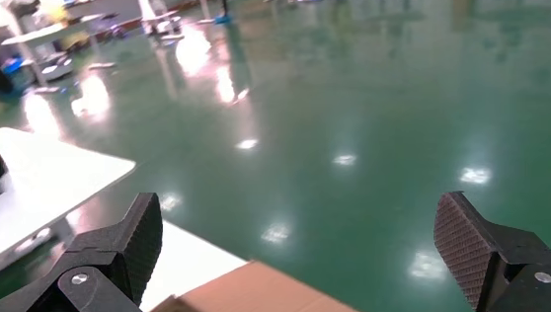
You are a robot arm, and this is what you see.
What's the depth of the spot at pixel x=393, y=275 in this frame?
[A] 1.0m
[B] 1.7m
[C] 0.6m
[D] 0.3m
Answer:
[B] 1.7m
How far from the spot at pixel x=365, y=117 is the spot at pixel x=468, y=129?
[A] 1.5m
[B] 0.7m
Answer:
[B] 0.7m
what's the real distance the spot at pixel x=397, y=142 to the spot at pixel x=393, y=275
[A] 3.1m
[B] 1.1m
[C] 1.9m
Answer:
[B] 1.1m
